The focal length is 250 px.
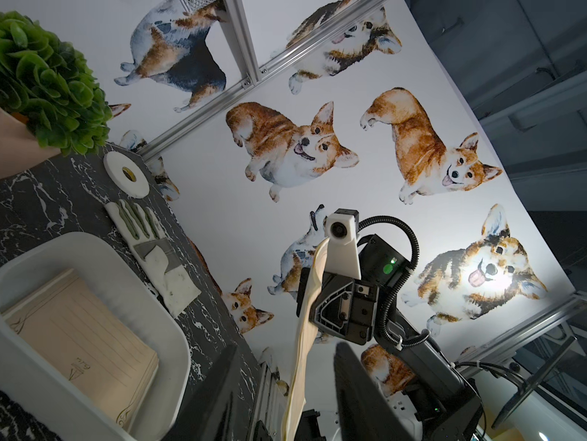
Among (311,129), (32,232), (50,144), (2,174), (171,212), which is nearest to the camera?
(50,144)

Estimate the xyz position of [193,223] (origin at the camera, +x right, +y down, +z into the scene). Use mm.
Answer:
(-325, 9, 790)

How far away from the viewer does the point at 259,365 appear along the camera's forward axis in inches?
29.90

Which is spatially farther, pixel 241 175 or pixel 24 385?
pixel 241 175

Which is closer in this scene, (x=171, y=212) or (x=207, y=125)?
(x=171, y=212)

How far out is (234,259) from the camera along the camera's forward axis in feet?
2.60

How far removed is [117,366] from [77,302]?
95 mm

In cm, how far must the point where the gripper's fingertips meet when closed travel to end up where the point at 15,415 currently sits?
31.8

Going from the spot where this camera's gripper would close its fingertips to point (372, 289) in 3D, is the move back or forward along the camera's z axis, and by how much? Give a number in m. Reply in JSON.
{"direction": "forward", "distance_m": 0.212}

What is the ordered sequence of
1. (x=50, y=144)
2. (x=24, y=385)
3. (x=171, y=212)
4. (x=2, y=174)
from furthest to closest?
(x=171, y=212) → (x=2, y=174) → (x=50, y=144) → (x=24, y=385)

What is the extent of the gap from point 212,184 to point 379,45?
0.66m

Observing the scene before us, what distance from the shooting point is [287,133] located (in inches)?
30.65

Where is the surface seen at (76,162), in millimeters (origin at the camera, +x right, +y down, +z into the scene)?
(-421, -105, 465)

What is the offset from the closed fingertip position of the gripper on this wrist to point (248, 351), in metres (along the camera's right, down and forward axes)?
(-0.132, 0.311, 0.632)

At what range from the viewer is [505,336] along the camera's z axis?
76.4 centimetres

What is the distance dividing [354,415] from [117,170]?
67.0cm

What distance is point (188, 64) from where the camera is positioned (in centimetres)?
57.0

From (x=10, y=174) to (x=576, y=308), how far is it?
51.06 inches

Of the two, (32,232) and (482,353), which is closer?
(32,232)

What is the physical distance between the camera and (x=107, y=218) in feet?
1.54

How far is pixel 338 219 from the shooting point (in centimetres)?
30.1

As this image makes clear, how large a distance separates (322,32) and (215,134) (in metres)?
0.44

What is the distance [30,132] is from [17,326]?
0.19m

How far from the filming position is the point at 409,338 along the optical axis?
15.52 inches

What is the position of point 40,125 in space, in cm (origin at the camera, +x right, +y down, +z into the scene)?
(-25.5, -9.0, 23.9)

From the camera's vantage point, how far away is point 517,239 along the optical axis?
769 mm

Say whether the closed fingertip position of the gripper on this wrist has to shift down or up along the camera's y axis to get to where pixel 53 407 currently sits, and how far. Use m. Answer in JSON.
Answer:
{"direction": "down", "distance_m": 0.115}
